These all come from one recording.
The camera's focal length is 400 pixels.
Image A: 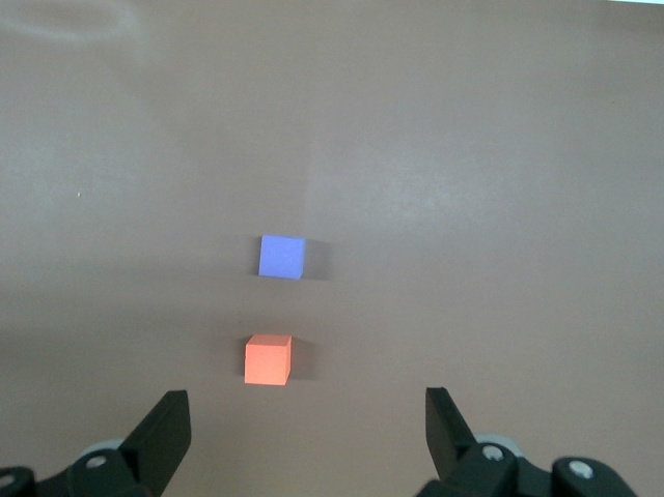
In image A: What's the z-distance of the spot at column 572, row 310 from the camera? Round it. It's roughly 65 centimeters from the lens.
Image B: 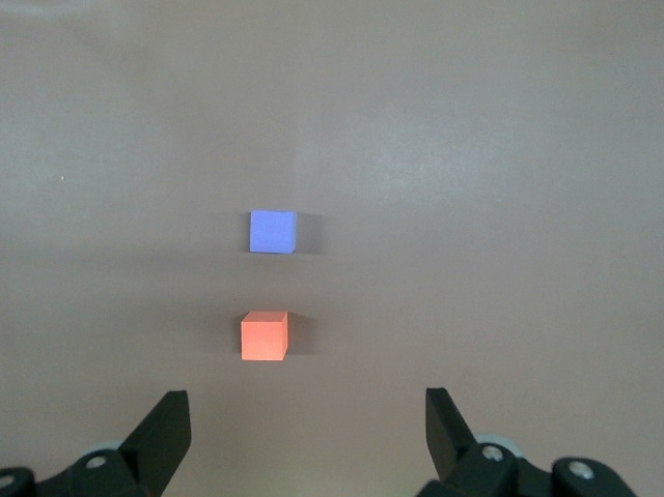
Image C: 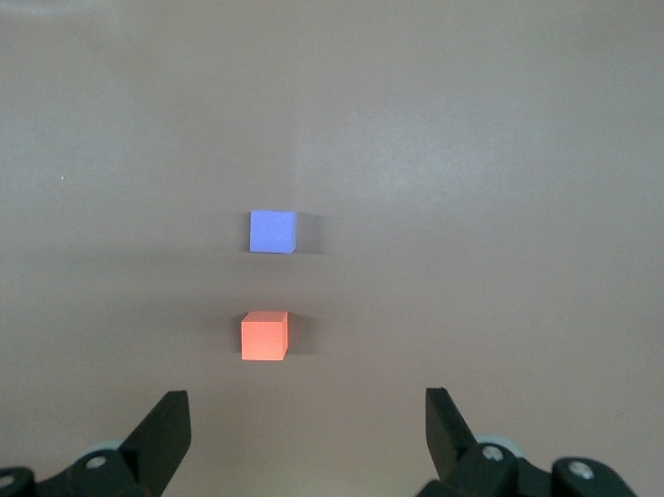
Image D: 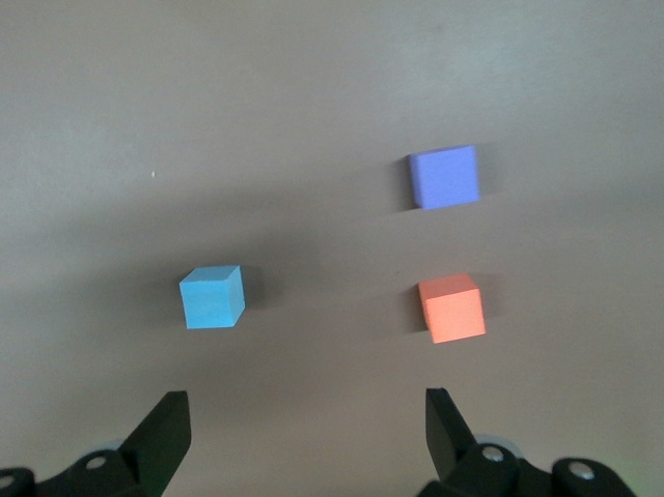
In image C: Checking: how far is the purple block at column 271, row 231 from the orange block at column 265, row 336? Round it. About 16 centimeters apart.
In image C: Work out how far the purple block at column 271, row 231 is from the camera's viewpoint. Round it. The depth is 58 centimeters.
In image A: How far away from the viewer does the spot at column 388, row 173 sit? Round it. Estimated at 64 centimeters.
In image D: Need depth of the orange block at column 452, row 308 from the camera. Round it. Its depth is about 47 centimeters.
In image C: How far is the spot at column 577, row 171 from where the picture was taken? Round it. 62 centimeters.
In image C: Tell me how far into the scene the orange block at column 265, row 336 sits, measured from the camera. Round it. I'd estimate 60 centimeters.
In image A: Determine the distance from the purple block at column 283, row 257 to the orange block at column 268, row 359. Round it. 16 centimeters or so.
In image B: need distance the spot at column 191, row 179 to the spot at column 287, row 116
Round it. Best guess: 18 centimeters.
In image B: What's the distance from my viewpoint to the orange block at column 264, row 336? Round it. The orange block at column 264, row 336 sits about 60 centimeters away.
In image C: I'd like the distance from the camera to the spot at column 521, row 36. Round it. It's 59 centimeters away.
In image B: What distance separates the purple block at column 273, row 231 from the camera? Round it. Depth: 58 centimeters.
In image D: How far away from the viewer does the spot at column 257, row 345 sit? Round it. Depth: 56 centimeters.
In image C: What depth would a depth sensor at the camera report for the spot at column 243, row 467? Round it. I'd estimate 69 centimeters.
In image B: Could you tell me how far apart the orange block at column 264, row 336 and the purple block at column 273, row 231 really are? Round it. Estimated: 16 centimeters.
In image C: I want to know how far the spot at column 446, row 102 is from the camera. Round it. It's about 61 centimeters away.
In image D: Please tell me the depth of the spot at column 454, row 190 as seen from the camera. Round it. Its depth is about 43 centimeters.
